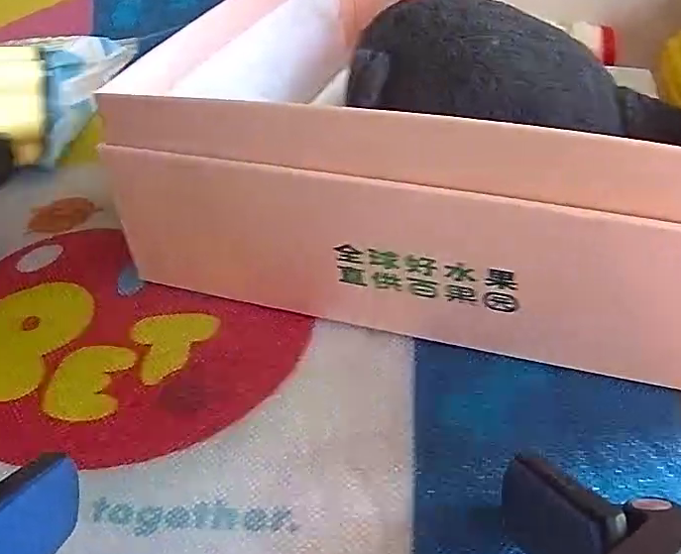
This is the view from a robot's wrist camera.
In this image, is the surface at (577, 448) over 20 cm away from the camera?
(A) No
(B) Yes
A
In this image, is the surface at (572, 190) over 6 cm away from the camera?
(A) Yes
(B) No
A
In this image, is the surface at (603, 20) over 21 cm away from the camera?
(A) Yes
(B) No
A
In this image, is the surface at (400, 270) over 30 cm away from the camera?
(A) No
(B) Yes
A
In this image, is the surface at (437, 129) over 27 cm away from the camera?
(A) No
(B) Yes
A
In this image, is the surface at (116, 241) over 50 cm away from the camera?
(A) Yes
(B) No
B
